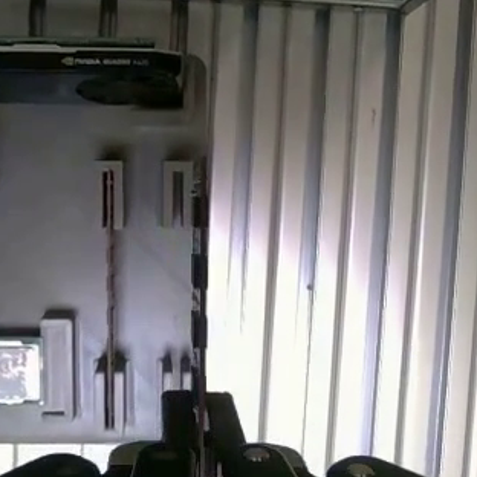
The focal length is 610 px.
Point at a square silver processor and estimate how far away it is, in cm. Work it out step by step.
Pixel: (9, 363)
Opposite edges: (9, 338), (9, 404)
Apparent size = 404 - 338 = 66 px
True size ≈ 3.6 cm
Distance = focal length × true size / apparent size = 610 × 3.6 / 66 = 33.3 cm
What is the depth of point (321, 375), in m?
0.34
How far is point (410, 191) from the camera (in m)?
0.34
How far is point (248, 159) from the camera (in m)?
0.34
